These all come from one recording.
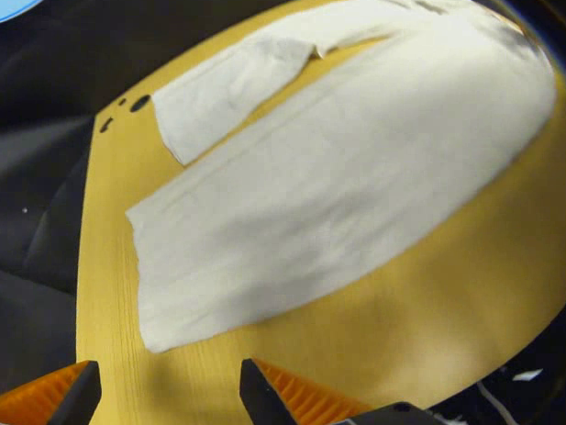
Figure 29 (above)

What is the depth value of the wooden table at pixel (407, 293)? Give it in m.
0.186 m
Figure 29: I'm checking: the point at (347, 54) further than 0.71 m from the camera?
No
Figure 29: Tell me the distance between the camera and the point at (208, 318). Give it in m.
0.215 m
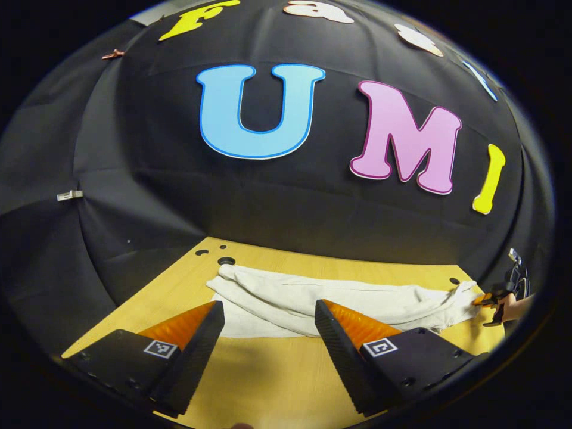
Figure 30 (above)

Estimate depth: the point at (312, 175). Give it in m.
0.477 m
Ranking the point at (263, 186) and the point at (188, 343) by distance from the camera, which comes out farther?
The point at (263, 186)
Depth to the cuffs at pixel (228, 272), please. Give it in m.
0.457 m
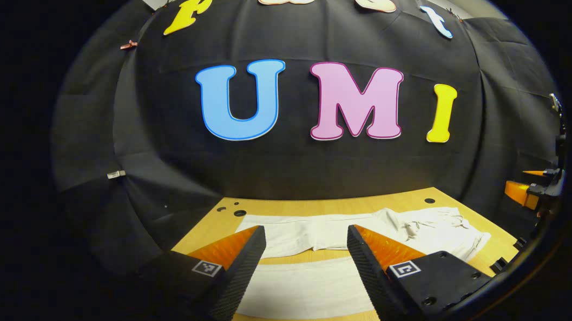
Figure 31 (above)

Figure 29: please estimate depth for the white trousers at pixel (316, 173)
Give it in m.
0.261 m
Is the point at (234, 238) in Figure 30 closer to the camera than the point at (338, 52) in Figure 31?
No
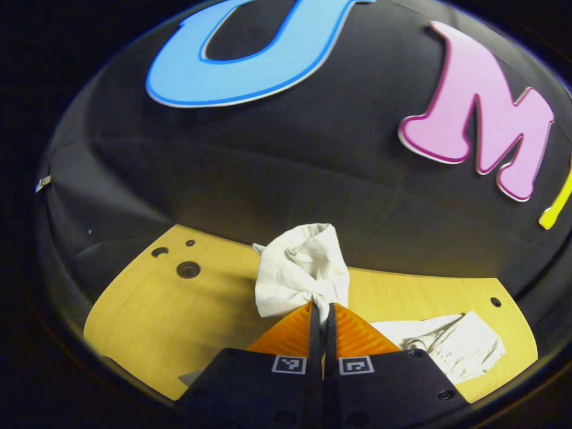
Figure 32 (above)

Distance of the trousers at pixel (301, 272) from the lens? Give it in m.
0.150 m
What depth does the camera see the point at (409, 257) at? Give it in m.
0.347 m
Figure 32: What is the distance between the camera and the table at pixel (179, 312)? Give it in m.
0.262 m
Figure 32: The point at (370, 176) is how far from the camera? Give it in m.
0.245 m
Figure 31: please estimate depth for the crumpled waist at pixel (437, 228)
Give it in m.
0.387 m
